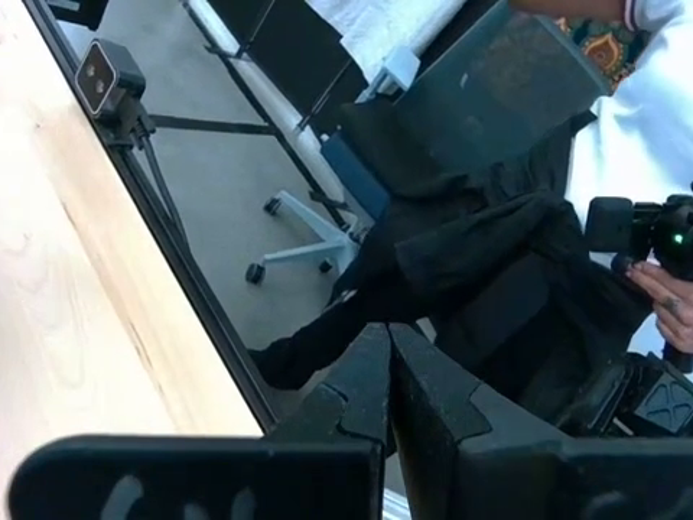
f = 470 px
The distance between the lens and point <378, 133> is 1.36 m.
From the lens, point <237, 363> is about 0.32 m away.
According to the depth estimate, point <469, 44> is 1.39 m from the camera.
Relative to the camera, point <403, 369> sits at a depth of 0.08 m.
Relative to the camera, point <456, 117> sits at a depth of 1.42 m.
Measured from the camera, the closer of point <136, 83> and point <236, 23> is point <136, 83>.
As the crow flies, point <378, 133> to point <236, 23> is 1.66 m.
